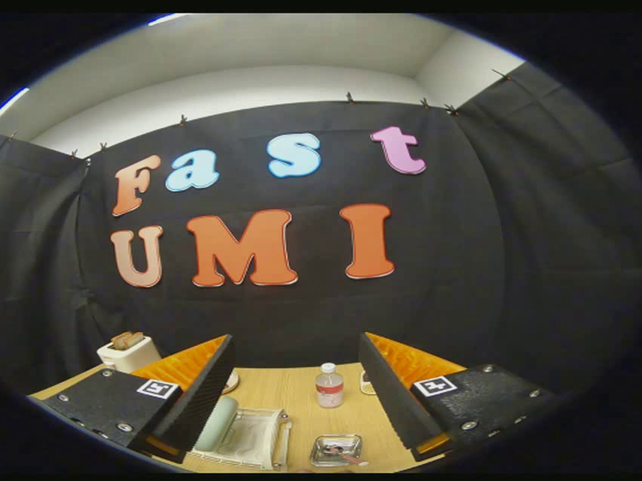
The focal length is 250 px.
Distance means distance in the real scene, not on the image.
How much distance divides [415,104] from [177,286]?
1.293 meters

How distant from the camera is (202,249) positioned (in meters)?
0.782

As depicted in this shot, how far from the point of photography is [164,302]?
0.764 metres

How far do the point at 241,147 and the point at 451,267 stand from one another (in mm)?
910

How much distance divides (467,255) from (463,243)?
2.17 inches

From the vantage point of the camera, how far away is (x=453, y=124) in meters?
0.868

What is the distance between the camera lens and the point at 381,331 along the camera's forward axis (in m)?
0.761

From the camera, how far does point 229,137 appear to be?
828 mm

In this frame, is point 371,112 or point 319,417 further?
point 371,112

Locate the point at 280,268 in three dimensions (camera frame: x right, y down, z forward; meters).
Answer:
(-0.130, 0.104, 0.780)

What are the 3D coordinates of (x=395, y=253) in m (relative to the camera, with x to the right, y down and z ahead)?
(0.249, 0.048, 0.795)

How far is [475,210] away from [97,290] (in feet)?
5.371

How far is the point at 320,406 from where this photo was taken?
0.483 metres

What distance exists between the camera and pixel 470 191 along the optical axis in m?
0.831

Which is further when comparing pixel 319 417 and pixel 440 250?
pixel 440 250

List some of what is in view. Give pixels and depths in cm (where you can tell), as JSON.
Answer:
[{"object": "white dish rack", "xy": [254, 443]}, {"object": "cream toaster", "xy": [129, 353], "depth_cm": 47.2}, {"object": "small shiny metal basket", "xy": [335, 450]}, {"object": "pale green plate", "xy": [216, 424]}, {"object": "small clear bottle", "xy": [329, 385]}, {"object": "light wooden table", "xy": [299, 405], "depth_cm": 49.5}]

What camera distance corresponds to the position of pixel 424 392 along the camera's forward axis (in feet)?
0.222
